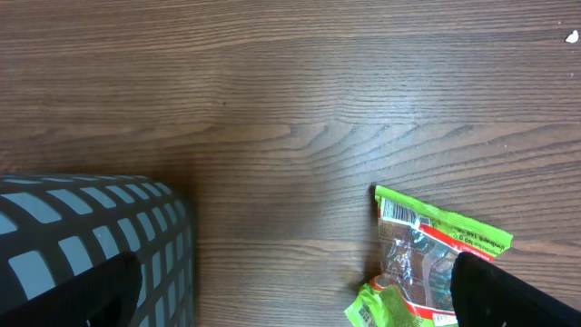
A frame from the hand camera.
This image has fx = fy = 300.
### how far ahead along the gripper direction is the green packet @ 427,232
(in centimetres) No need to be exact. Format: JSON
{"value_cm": 15}

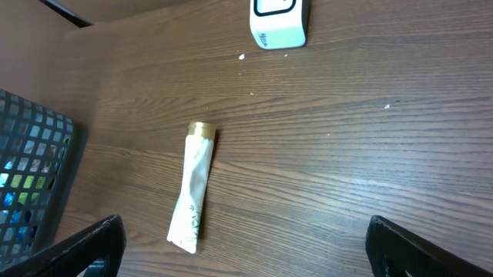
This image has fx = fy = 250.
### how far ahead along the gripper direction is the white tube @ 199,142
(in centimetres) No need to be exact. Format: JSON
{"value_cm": 31}

